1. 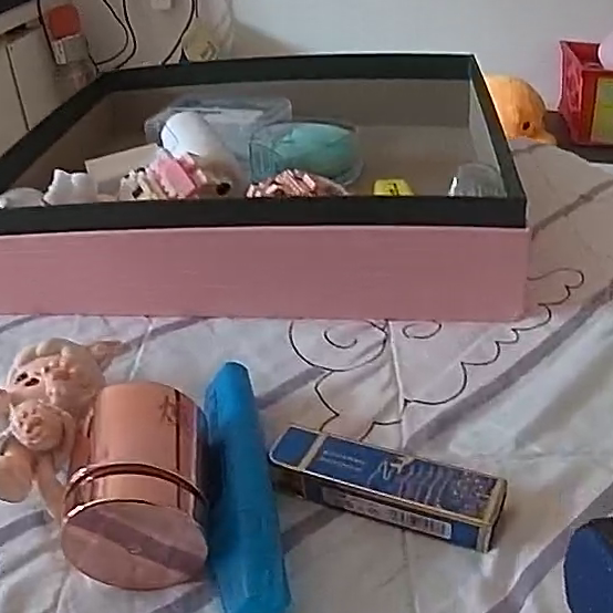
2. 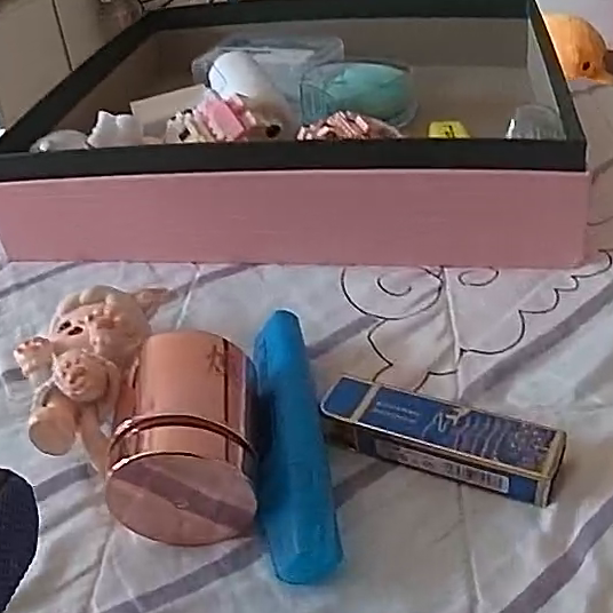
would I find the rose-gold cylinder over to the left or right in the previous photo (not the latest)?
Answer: Left
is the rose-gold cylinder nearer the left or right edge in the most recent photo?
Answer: Left
